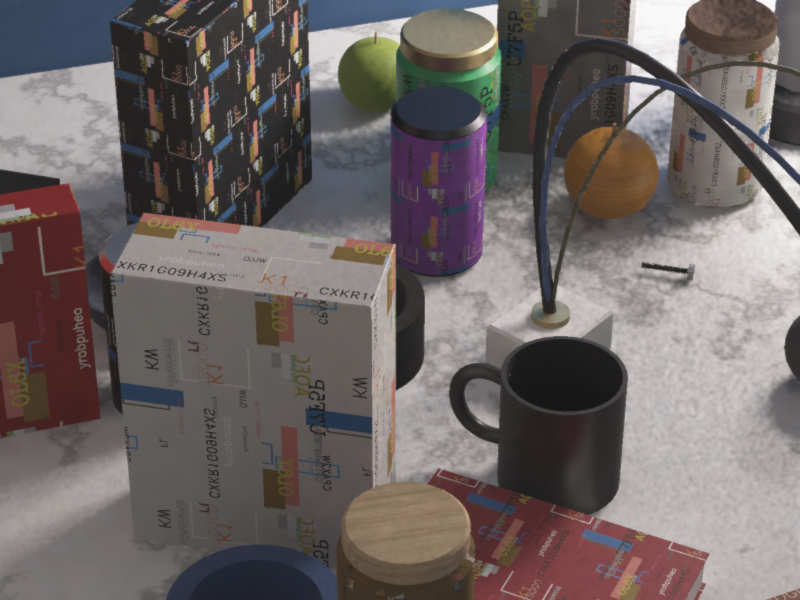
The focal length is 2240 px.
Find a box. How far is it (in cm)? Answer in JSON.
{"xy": [253, 381], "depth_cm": 127.5}
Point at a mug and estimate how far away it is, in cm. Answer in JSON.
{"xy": [550, 440], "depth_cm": 134.8}
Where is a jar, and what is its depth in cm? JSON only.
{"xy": [730, 88], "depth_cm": 158.9}
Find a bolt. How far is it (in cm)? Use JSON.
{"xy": [671, 269], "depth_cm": 158.4}
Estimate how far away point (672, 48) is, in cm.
184.5
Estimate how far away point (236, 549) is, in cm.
129.2
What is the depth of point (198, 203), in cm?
153.9
